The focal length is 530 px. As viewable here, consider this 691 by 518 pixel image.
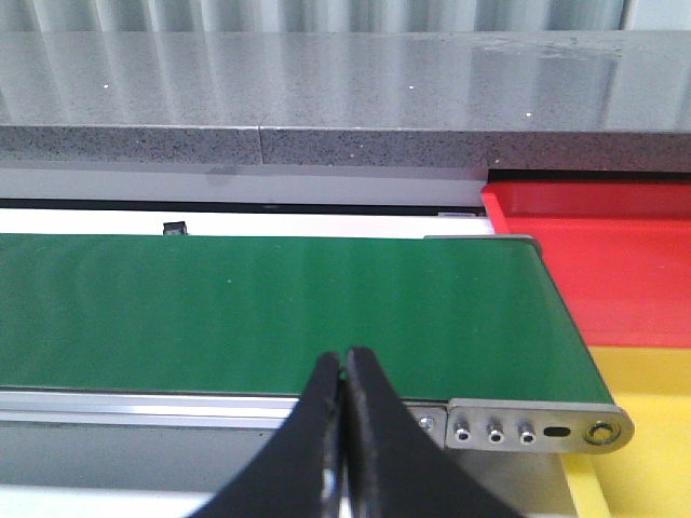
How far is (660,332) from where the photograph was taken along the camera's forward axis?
1.243ft

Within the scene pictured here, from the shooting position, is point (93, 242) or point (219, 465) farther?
point (93, 242)

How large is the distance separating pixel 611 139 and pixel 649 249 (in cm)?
10.4

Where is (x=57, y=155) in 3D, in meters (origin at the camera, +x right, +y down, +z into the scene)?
(-0.286, -0.091, 0.539)

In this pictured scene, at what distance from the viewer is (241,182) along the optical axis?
56.6 cm

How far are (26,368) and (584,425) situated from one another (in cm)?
26.7

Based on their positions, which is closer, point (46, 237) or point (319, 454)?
point (319, 454)

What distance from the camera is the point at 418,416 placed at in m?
0.245

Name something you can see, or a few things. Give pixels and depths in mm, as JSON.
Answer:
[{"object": "yellow tray", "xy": [648, 433], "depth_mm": 305}, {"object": "red tray", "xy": [605, 260], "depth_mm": 465}]

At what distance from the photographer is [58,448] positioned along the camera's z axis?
272mm

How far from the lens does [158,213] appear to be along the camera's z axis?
0.573 metres

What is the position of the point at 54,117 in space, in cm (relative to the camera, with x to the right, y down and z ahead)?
(-29.7, -13.4, 55.4)

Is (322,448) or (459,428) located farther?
(459,428)

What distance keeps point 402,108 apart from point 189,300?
0.334 metres

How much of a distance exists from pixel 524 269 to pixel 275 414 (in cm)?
18.1

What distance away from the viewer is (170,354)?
0.274 m

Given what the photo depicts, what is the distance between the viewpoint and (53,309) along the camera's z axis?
30.9cm

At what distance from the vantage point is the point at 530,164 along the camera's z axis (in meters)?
0.501
